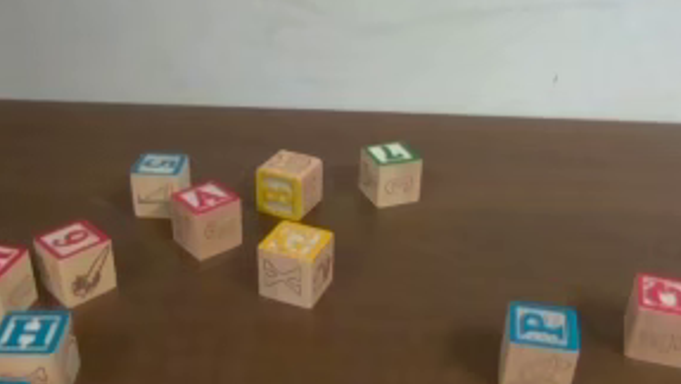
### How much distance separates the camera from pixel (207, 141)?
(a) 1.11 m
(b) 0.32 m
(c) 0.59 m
(c) 0.59 m

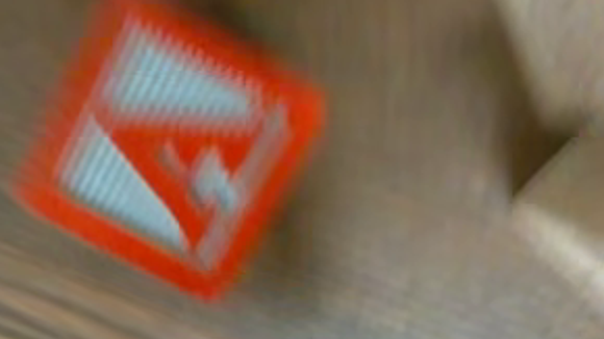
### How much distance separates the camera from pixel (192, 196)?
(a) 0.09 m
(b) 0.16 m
(a) 0.09 m

